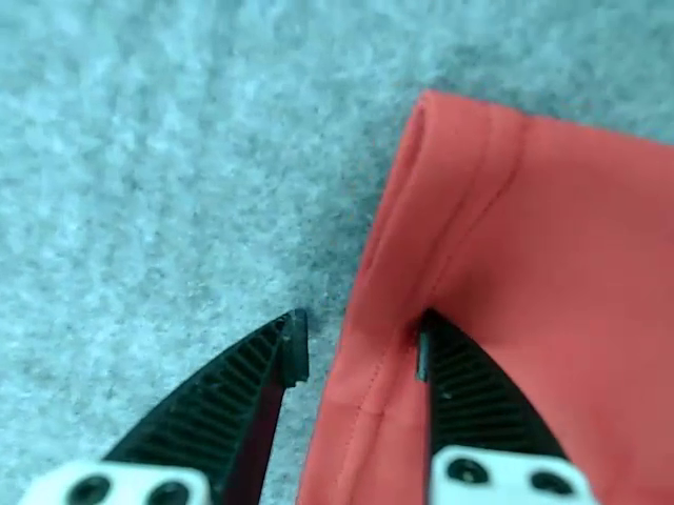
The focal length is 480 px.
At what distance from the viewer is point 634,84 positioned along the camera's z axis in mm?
90

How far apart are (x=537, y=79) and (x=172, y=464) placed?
0.307 ft

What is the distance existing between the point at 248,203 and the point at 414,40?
0.05m

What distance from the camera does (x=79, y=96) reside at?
0.09 meters

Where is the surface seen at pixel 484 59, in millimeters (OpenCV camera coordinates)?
(29, -34, 87)

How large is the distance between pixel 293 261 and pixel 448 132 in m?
0.05

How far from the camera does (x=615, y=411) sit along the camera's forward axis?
133mm

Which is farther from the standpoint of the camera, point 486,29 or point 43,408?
point 43,408

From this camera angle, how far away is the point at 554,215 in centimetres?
10.1

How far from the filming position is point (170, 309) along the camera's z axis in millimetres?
120

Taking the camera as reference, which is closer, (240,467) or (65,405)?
(240,467)

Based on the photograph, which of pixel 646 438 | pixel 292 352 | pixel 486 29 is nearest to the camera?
pixel 486 29

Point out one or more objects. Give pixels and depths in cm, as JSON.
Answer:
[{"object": "long red cloth shirt", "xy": [547, 242], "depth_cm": 10.5}]

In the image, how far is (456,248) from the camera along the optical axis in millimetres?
106

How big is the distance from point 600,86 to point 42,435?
0.578ft

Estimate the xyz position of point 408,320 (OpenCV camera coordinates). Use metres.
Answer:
(0.020, 0.018, 0.116)

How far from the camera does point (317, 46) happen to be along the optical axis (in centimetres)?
8.5

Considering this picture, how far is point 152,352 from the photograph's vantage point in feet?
0.42
